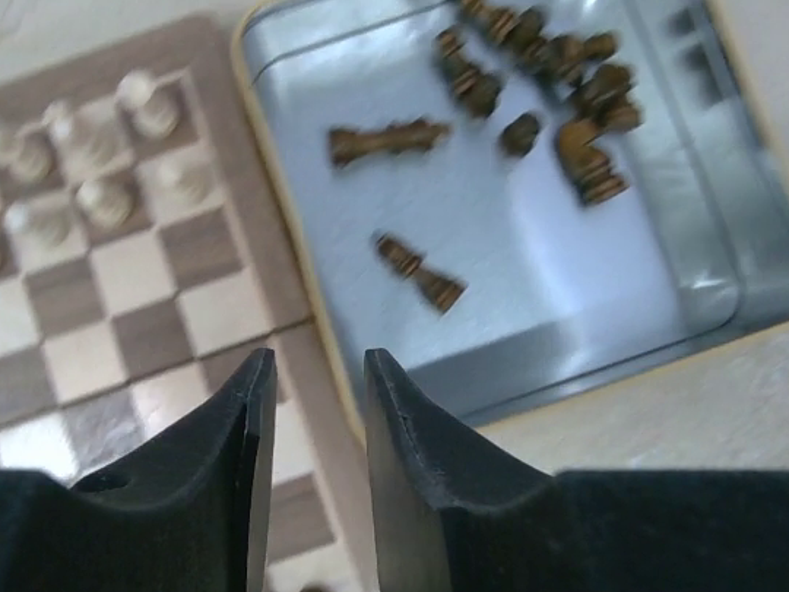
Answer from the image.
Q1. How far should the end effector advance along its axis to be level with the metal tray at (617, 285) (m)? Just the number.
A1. 0.098

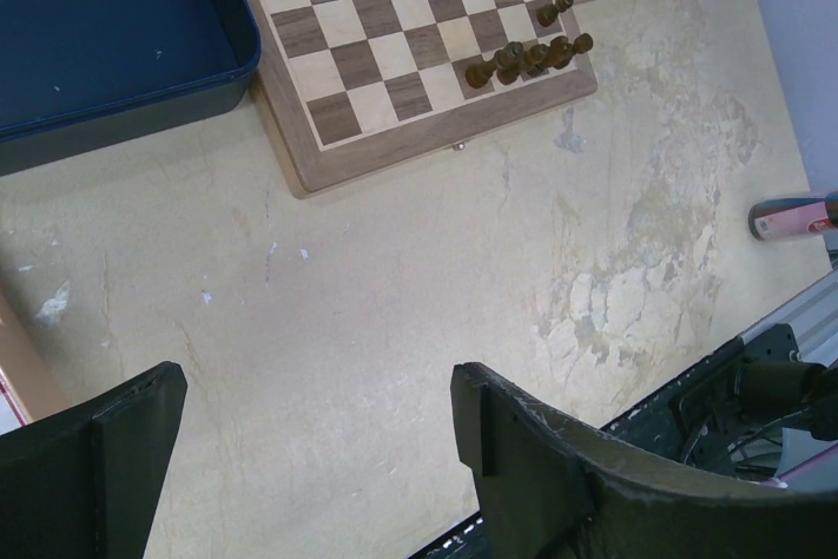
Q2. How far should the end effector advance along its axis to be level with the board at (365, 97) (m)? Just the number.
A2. 0.246

